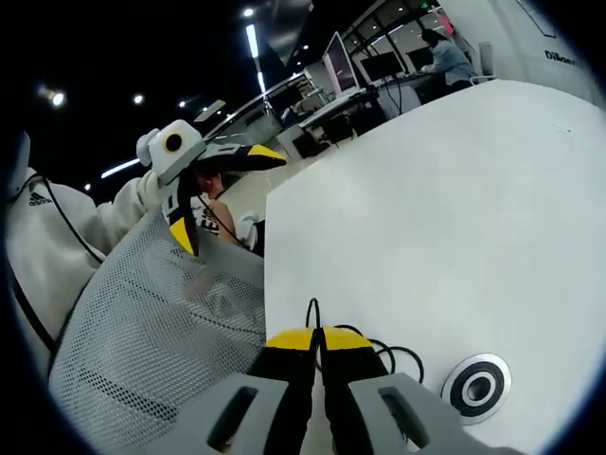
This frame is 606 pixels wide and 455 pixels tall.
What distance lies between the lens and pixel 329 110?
57.7 cm

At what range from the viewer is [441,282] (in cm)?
12.6

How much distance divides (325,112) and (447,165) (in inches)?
19.86

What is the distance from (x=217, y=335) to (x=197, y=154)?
22.5 cm

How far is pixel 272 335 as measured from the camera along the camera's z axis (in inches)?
7.01

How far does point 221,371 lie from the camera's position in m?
0.142

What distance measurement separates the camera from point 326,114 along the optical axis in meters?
0.586

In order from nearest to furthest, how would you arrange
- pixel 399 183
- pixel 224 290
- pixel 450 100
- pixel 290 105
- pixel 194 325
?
1. pixel 194 325
2. pixel 224 290
3. pixel 399 183
4. pixel 450 100
5. pixel 290 105

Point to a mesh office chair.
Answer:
[143, 332]

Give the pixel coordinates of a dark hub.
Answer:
[475, 385]

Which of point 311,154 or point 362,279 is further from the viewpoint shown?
point 311,154

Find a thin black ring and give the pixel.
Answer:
(312, 311)

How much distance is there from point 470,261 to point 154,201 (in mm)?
399

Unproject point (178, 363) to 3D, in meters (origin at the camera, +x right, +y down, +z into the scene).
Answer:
(-0.118, 0.115, 0.119)

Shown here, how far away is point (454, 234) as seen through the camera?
0.479 ft

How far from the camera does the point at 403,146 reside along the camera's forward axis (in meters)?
0.326

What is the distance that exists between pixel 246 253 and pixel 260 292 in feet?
0.229

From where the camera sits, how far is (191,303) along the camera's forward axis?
177 mm

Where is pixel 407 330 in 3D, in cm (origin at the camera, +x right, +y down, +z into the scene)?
(6.6, 6.8, 11.6)

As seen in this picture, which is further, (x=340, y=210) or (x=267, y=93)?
(x=267, y=93)
